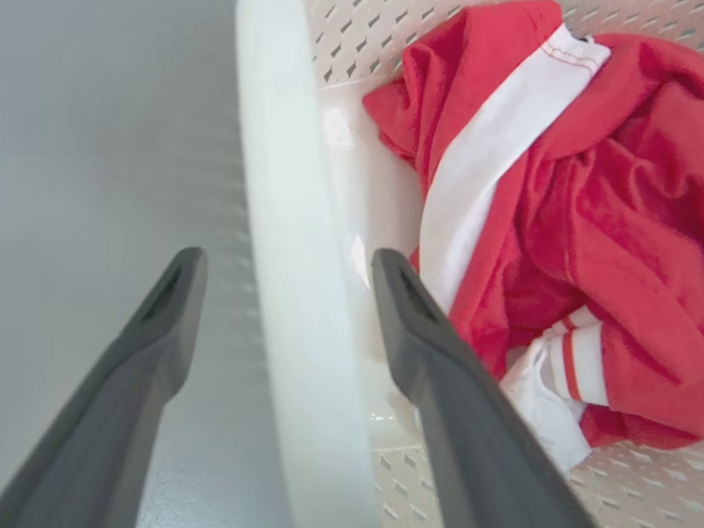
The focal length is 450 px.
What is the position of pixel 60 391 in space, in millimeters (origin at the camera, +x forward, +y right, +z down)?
(177, -124, 55)

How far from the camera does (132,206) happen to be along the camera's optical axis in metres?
0.19

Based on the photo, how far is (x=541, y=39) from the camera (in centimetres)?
17.2

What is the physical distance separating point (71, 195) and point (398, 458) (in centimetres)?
18.3

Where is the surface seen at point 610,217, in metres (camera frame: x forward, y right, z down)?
(0.167, 0.086, -0.016)

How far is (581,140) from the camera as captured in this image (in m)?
0.17

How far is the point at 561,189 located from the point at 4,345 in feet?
0.74

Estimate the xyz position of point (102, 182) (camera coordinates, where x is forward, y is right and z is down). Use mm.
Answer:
(185, -111, -36)

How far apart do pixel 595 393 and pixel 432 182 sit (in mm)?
95

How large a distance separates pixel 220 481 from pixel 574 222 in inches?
7.07

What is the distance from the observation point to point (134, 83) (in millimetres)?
191

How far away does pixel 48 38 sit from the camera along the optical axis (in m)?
0.17

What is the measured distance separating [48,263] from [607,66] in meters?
0.23

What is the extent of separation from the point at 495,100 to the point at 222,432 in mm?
179

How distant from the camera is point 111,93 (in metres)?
0.19

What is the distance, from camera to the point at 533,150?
6.54 inches

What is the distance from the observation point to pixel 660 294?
16.3 cm

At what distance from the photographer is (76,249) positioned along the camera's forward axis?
18.0 centimetres
